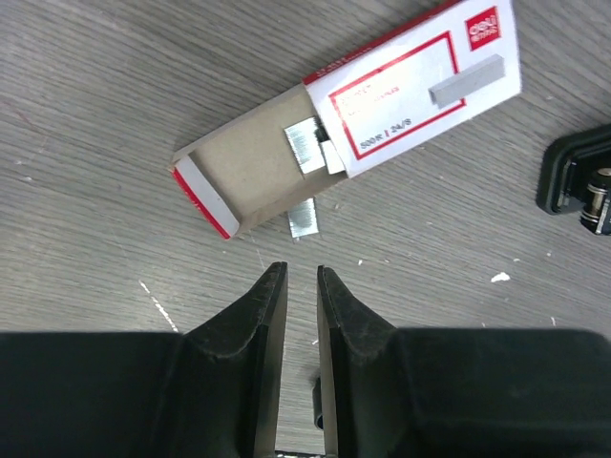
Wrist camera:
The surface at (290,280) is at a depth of 18.1 cm.
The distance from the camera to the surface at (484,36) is 11.9 cm.
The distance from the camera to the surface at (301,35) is 12.2 cm.
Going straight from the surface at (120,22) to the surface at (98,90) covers 2.3 cm.
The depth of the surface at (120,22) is 11.3 cm.
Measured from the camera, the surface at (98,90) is 12.2 cm away.
